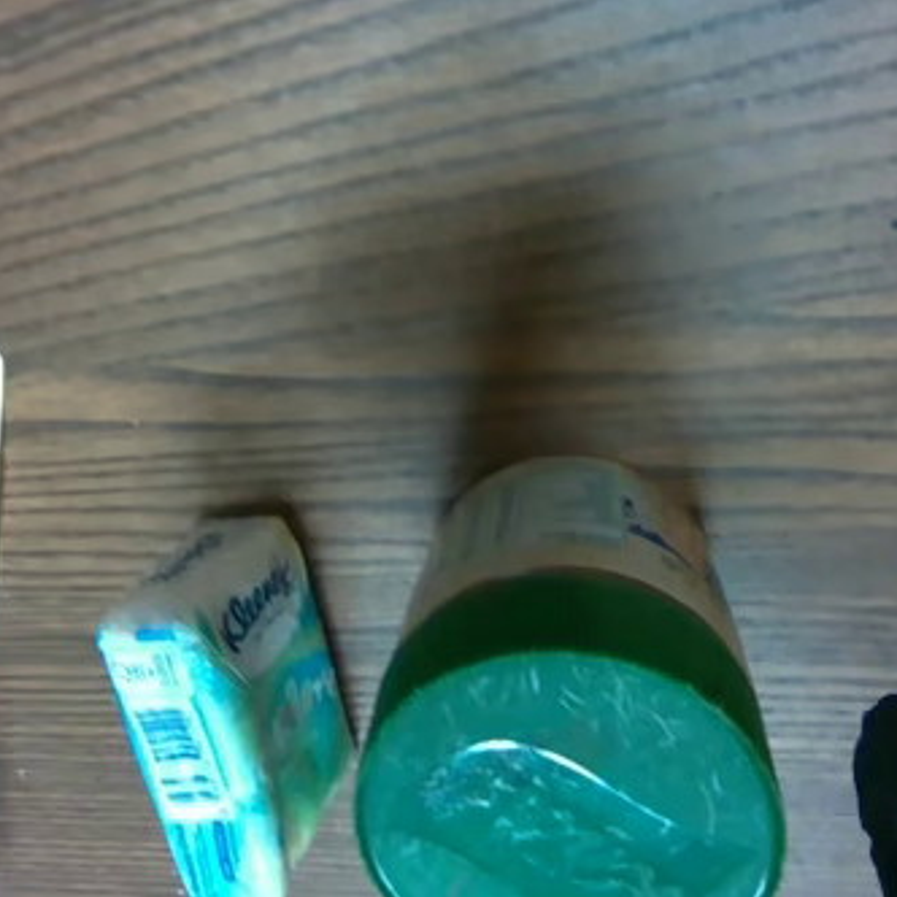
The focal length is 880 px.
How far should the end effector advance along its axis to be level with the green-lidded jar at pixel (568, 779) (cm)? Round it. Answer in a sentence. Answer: For the fingertips to be even with the green-lidded jar at pixel (568, 779), the arm must advance 2 cm.
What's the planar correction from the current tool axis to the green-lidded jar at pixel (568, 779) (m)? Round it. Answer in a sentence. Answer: Move the gripper 0.02 m to the right and 0.03 m down.
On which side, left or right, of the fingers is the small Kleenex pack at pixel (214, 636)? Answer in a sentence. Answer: In this image, the small Kleenex pack at pixel (214, 636) sits on the gripper's left.
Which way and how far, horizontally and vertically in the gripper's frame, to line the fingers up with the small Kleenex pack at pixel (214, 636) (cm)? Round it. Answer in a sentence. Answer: Move the gripper 4 cm to the left and 4 cm down.
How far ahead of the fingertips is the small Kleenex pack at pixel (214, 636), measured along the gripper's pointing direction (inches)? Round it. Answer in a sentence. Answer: In the pointing direction, the distance still to close between the jaws and the small Kleenex pack at pixel (214, 636) is 3 in.
